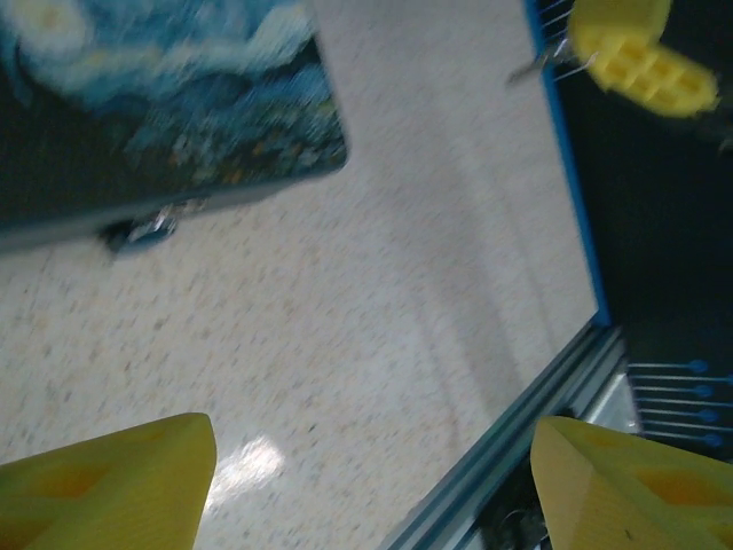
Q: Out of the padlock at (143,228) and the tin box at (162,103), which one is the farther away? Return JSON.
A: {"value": "padlock"}
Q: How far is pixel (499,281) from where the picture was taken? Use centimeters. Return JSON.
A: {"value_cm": 44}
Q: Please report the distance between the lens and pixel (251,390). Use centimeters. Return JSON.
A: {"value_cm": 25}
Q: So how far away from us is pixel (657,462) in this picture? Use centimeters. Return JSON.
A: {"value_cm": 7}
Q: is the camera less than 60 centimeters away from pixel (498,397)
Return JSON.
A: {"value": true}
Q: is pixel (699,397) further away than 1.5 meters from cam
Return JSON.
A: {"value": false}
